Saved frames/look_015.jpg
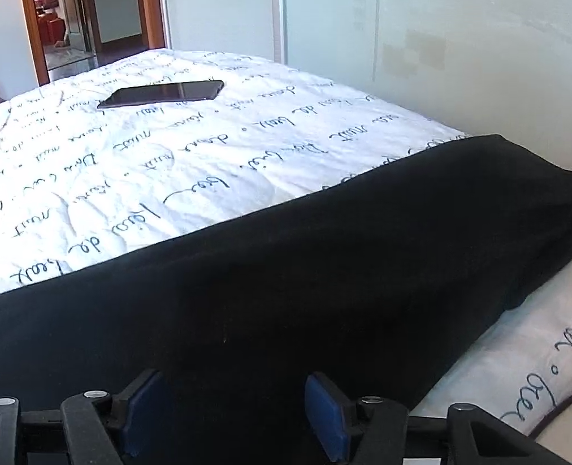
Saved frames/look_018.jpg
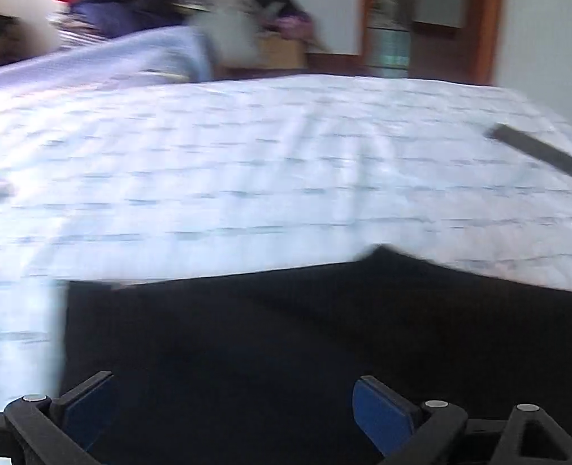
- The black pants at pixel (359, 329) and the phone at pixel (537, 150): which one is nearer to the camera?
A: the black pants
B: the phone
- A
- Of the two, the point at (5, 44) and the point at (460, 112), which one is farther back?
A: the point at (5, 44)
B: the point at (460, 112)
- A
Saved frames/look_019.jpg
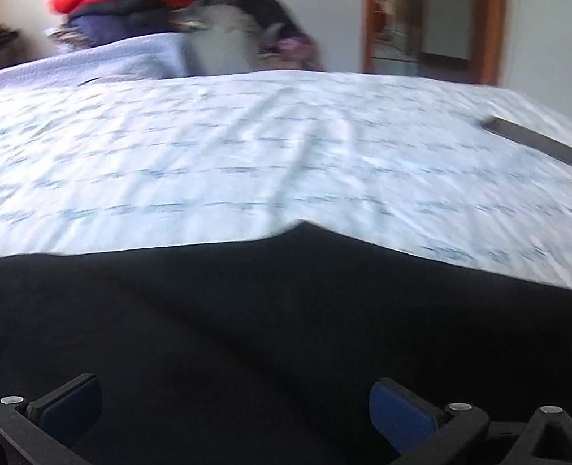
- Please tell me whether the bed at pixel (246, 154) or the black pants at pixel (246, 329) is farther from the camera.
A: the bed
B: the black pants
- A
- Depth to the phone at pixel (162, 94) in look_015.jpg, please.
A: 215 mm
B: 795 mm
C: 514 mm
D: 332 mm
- C
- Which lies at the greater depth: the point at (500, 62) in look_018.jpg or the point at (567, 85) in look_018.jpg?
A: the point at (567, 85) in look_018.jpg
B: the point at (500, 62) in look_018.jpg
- B
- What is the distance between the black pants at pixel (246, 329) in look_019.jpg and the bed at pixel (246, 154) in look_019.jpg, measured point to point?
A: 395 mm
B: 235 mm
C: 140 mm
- B
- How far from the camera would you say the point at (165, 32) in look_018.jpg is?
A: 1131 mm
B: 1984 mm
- A
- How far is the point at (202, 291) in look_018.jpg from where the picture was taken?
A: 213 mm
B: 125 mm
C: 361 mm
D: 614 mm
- C
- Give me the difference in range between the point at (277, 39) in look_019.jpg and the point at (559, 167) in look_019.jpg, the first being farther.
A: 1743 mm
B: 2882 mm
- A
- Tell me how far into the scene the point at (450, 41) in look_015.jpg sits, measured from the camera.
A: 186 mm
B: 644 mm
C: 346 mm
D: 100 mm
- B
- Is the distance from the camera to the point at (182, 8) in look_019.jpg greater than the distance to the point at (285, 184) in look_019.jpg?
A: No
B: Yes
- B
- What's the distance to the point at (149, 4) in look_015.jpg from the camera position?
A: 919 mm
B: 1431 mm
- B
